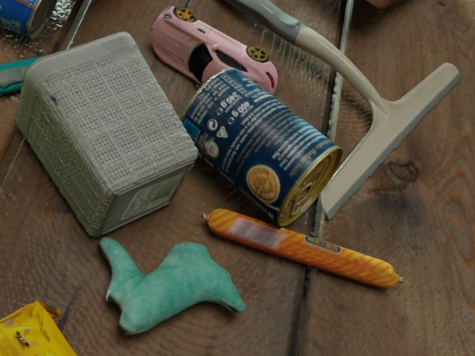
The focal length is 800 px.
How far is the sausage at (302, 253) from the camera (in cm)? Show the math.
Endpoints: (204, 217), (400, 281)
Real size ≈ 15.9 cm
Apparent size = √((400 − 204)² + (281 − 217)²) = 206 px
Distance from the camera = focal length × real size ÷ apparent size = 800 × 15.9 ÷ 206 = 61.7 cm
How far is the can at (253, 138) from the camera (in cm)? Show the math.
Endpoints: (193, 96), (320, 193)
Real size ≈ 12.5 cm
Apparent size = √((320 − 193)² + (193 − 96)²) = 160 px
Distance from the camera = focal length × real size ÷ apparent size = 800 × 12.5 ÷ 160 = 62.5 cm
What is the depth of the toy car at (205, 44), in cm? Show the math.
Endpoints: (151, 25), (276, 91)
Real size ≈ 12.2 cm
Apparent size = √((276 − 151)² + (91 − 25)²) = 141 px
Distance from the camera = focal length × real size ÷ apparent size = 800 × 12.2 ÷ 141 = 69.2 cm
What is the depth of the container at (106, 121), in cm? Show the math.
Endpoints: (57, 52), (150, 213)
Real size ≈ 13.8 cm
Apparent size = √((150 − 57)² + (213 − 52)²) = 186 px
Distance from the camera = focal length × real size ÷ apparent size = 800 × 13.8 ÷ 186 = 59.4 cm
